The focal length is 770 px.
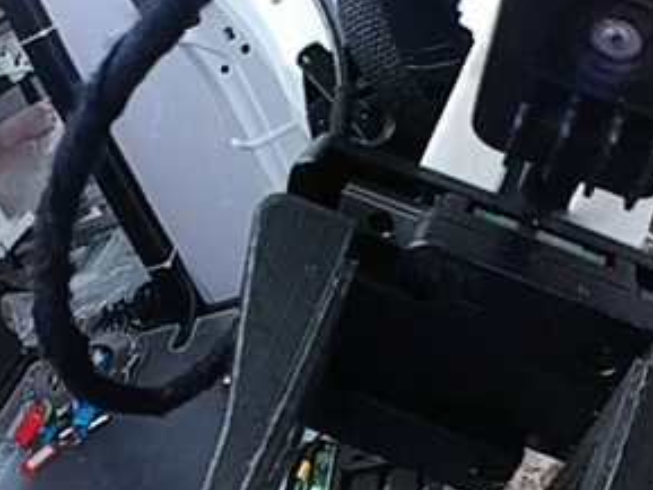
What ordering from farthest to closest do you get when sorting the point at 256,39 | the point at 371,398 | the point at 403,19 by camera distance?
1. the point at 256,39
2. the point at 403,19
3. the point at 371,398

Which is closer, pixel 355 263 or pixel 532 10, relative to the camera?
pixel 532 10

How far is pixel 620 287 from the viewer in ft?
0.505

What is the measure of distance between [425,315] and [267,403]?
1.73 inches

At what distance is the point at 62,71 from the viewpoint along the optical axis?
0.734 meters

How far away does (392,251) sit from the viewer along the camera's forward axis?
0.158 m

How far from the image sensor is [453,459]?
0.578ft

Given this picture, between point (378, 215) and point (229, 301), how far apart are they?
0.718 meters

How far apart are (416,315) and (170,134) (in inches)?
25.91

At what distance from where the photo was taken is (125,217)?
31.90 inches

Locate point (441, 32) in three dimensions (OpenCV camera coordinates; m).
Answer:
(0.033, -0.060, 0.212)

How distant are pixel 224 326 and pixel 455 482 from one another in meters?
0.661

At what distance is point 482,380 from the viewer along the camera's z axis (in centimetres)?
16.4

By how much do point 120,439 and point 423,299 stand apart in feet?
2.041

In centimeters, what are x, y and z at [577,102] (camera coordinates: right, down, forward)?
(4.2, -2.3, 12.3)

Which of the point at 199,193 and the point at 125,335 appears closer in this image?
the point at 199,193

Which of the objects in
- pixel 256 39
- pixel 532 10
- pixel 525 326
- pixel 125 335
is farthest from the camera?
pixel 125 335

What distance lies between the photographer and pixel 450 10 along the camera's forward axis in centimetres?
20.9

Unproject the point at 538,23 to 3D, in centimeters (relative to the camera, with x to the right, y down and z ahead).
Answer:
(3.3, -3.3, 11.2)

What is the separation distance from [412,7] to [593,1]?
11.1 centimetres

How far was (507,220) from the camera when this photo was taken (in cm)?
17.1

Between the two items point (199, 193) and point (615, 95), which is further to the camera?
point (199, 193)

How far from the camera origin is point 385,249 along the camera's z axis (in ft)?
0.519
